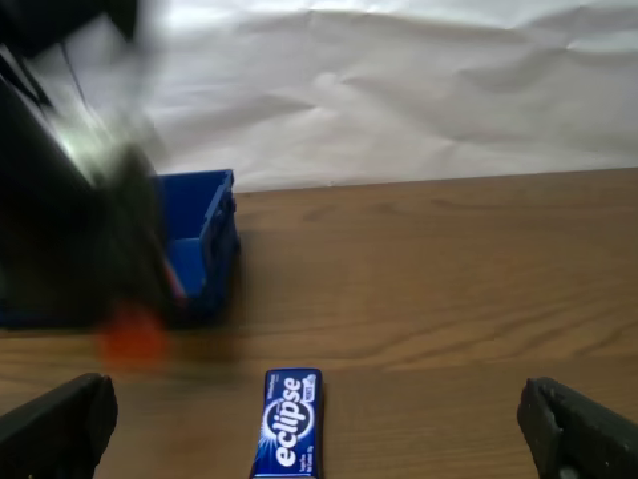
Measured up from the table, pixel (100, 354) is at 0.0 inches.
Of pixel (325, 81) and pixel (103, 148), pixel (325, 81) is lower.
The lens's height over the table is 9.6 inches.
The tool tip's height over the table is 6.6 inches.
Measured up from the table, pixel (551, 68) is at 5.4 inches.
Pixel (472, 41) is 6.8 inches above the table.
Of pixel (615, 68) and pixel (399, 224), pixel (615, 68) is higher.
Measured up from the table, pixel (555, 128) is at 2.5 inches.
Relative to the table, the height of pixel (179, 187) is 2.5 inches.
